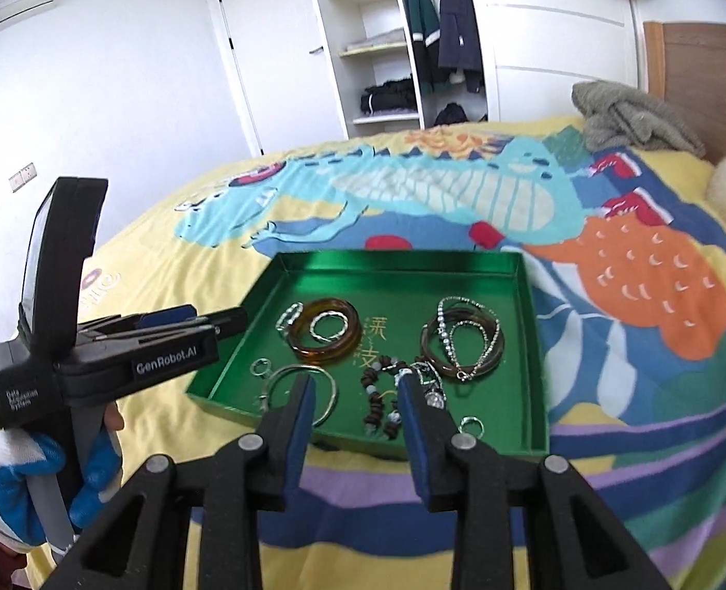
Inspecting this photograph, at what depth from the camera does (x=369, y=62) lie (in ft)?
4.91

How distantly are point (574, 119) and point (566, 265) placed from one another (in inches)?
29.43

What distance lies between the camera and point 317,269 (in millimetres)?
396

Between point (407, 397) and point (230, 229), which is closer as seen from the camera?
point (407, 397)

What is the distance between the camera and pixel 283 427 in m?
0.09

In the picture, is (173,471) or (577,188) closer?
(173,471)

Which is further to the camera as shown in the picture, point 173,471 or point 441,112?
point 441,112

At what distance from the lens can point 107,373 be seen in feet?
0.30

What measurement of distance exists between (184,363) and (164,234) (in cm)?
69.5

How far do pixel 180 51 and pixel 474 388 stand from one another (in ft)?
8.40

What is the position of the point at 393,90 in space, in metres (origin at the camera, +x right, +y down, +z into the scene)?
(0.158, -1.020, 1.344)

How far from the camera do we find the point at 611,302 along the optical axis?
0.809 feet

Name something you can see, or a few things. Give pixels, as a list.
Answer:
- beaded bracelet (377,400)

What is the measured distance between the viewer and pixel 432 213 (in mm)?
448

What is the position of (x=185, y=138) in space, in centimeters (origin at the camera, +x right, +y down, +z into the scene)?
(-121.9, -108.9, 174.7)

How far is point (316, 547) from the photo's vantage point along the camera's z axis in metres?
0.16

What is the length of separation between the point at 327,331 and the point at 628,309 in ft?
1.03

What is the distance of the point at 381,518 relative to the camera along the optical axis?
0.17 metres
